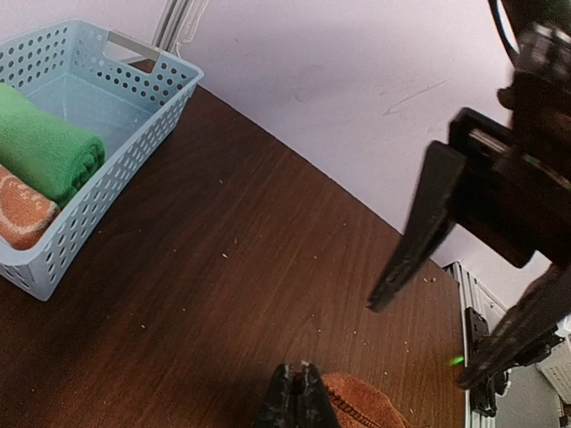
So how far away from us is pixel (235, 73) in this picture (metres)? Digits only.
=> 0.479
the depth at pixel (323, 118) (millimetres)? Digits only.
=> 483
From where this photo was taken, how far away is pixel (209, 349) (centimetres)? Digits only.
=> 21.7
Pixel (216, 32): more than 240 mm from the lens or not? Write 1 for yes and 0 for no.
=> 1
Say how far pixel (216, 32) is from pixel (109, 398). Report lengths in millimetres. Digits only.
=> 535
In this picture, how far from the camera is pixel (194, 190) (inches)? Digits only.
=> 12.2
